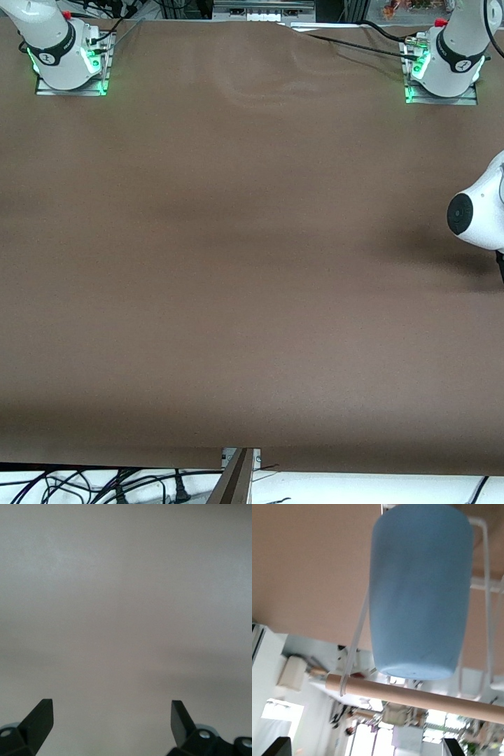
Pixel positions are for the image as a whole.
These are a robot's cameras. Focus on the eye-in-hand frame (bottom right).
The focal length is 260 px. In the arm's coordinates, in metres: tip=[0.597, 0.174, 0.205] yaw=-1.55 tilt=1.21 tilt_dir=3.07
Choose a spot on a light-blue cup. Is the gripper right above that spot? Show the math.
Light-blue cup: pixel (419, 590)
Where the gripper would land: (384, 666)
Gap right in the picture ≈ 0.014 m
Gap up in the picture ≈ 0.025 m
Picture right, in the arm's axes = (cos(yaw), sin(yaw)) = (cos(-1.55), sin(-1.55)) = (0.021, -1.000)
Picture up, in the arm's axes = (-sin(yaw), cos(yaw)) = (1.000, 0.021)
Move = gap right · picture right + gap up · picture up = 0.014 · (0.021, -1.000) + 0.025 · (1.000, 0.021) = (0.025, -0.013) m
Goal = tip + move = (0.597, 0.174) + (0.025, -0.013) = (0.622, 0.161) m
Distance to move = √(0.025² + (-0.013)²) = 0.028 m
Lined up (within 0.02 m)? 0.028 ≥ 0.02, so no
